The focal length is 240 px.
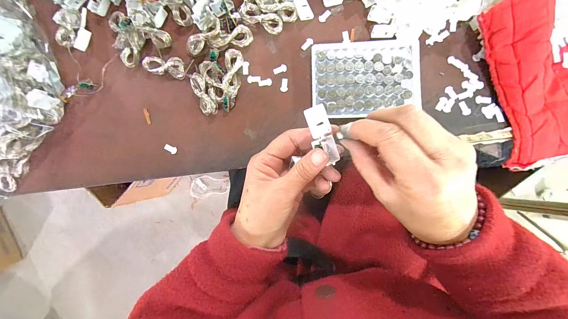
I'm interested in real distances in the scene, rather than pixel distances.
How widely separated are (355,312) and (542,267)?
0.137m

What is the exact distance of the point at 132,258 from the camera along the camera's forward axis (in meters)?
1.138

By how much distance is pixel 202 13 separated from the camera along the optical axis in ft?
1.058

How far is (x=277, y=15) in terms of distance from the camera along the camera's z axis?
0.312 m

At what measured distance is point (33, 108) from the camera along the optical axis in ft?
0.952

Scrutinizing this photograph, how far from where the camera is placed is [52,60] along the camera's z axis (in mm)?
334

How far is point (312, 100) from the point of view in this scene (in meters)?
0.308

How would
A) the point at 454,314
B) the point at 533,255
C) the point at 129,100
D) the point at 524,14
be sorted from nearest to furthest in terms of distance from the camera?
the point at 533,255 → the point at 454,314 → the point at 524,14 → the point at 129,100

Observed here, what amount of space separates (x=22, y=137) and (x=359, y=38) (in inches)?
17.63

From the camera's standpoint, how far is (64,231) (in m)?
1.151

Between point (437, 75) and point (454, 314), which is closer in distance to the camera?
point (454, 314)

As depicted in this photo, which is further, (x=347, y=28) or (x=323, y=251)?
(x=323, y=251)

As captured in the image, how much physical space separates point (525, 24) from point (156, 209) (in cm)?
123.5

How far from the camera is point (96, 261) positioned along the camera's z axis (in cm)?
110.0

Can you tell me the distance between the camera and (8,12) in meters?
0.310

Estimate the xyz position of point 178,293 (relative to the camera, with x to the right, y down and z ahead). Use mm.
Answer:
(-96, 122, 219)

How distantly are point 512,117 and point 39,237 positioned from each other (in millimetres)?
1720

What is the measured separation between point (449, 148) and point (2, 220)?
5.728 ft

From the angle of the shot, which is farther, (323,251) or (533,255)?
(323,251)

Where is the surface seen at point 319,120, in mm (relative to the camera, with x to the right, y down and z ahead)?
(33, -36, 221)

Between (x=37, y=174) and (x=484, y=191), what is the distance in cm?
51.4

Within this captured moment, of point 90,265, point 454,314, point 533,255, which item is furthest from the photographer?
point 90,265

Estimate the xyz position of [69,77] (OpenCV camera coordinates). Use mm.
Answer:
(-300, -116, 338)
